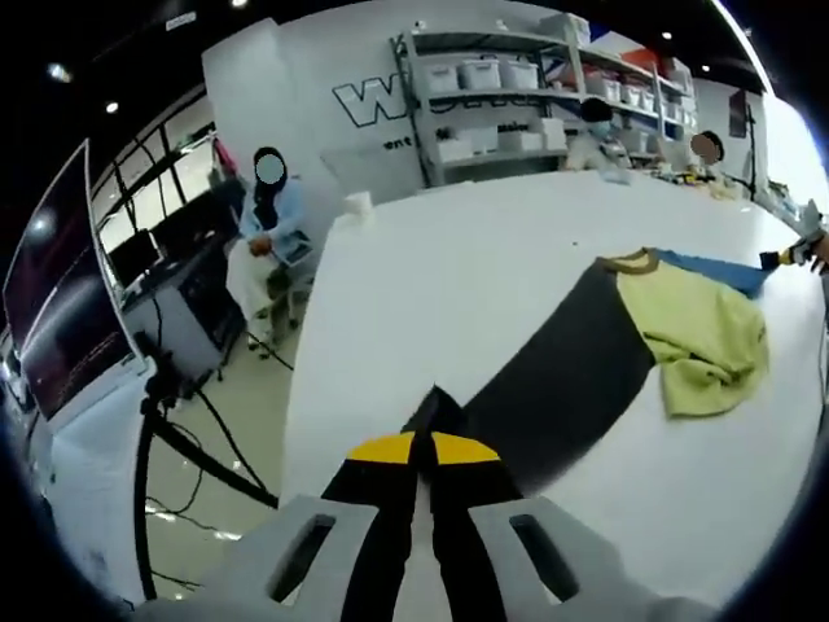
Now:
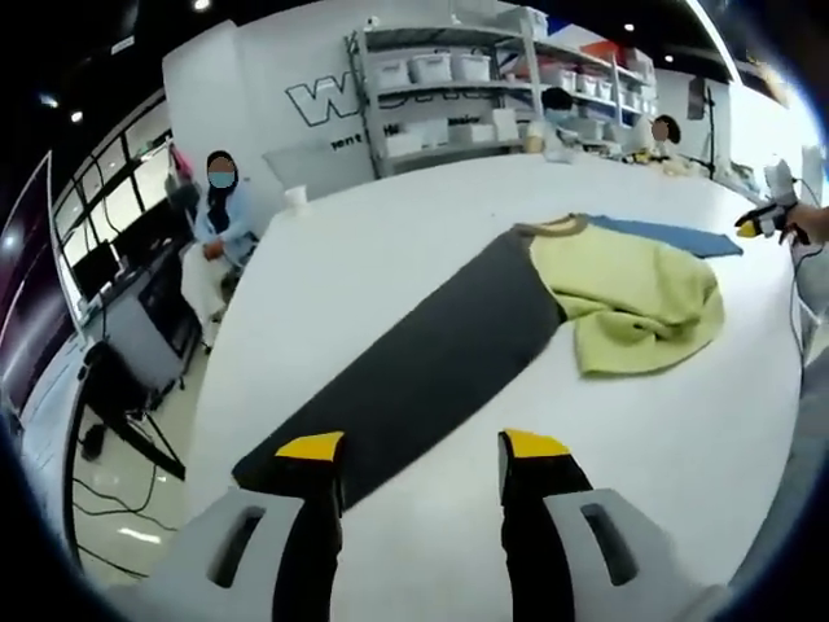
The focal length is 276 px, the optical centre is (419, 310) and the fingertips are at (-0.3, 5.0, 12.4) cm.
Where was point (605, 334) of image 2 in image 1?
[686, 380]
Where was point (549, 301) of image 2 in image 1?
[641, 345]
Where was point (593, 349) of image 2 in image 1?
[677, 394]
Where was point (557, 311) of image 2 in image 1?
[648, 356]
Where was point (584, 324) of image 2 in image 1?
[670, 370]
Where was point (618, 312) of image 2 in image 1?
[695, 360]
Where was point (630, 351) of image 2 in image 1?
[703, 396]
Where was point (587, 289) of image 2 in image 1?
[669, 334]
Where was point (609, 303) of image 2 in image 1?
[687, 350]
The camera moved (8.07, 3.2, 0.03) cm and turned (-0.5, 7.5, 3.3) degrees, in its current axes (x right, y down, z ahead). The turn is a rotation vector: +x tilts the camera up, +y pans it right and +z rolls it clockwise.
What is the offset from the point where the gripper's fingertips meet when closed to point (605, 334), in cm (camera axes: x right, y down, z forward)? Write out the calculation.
Same point in image 1: (686, 380)
Lens distortion: too large to triangulate
Depth by eye ≈ 20.4 cm
Right of the camera ≈ 16.6 cm
Down from the camera ≈ 2.2 cm
Offset = (right, down, depth) - fingertips = (16.6, 2.2, 20.4) - (-0.3, 5.0, 12.4) = (16.9, -2.8, 8.0) cm
Between the fingers? no
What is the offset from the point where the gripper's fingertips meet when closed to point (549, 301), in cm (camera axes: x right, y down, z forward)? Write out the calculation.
Same point in image 1: (641, 345)
Lens distortion: too large to triangulate
Depth by eye ≈ 24.9 cm
Right of the camera ≈ 12.8 cm
Down from the camera ≈ -0.9 cm
Offset = (right, down, depth) - fingertips = (12.8, -0.9, 24.9) - (-0.3, 5.0, 12.4) = (13.1, -5.9, 12.5) cm
Between the fingers? no
